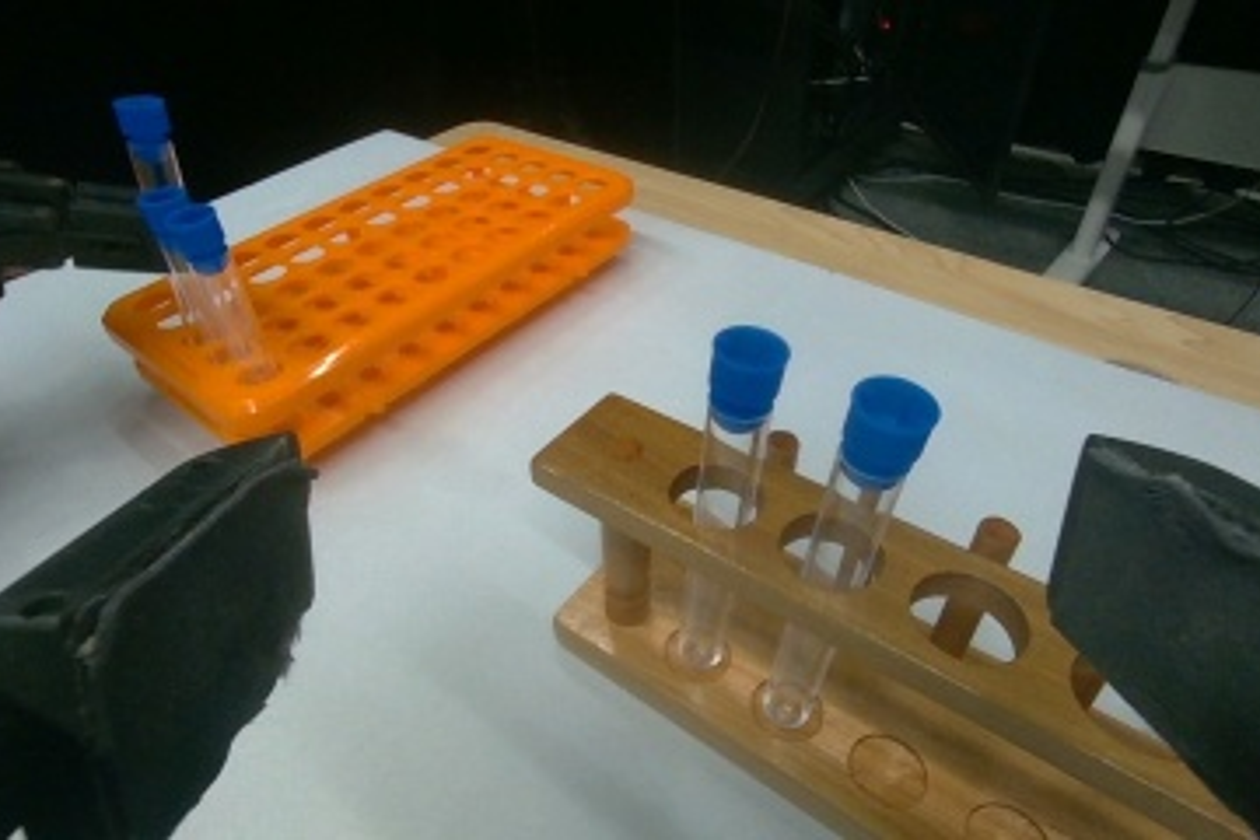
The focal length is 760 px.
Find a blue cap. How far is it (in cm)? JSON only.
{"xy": [747, 358], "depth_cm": 16.5}
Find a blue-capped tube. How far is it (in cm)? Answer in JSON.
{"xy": [894, 418], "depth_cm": 14.9}
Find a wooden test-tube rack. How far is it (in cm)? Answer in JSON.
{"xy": [960, 743], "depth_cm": 20.4}
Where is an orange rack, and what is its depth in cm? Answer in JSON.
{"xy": [393, 278], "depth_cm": 34.5}
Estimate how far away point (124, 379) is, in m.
0.379
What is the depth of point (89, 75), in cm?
97.1
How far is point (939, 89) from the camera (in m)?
1.765
